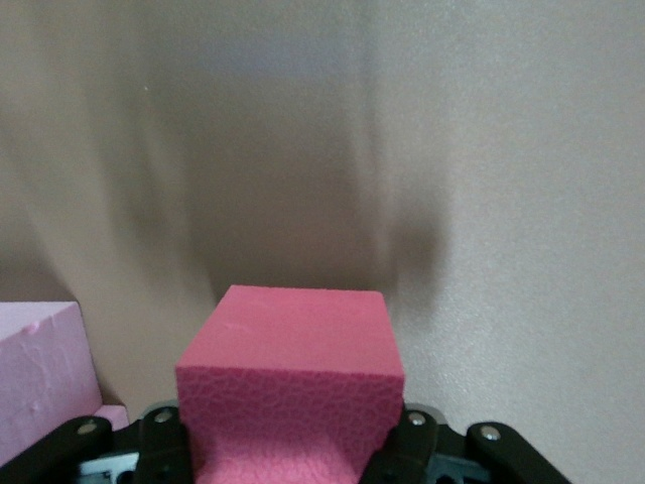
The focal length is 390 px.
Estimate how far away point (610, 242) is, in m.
0.151
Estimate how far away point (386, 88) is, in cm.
14.8
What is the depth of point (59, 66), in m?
0.163
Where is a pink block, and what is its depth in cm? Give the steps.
Location: (289, 375)
Edges: (177, 385), (403, 385)
Span in the image = 403 - 177 = 226 px
Real span ≈ 6.0 cm
Depth = focal length · real span / span in the image = 390 · 6.0 / 226 = 10.4 cm
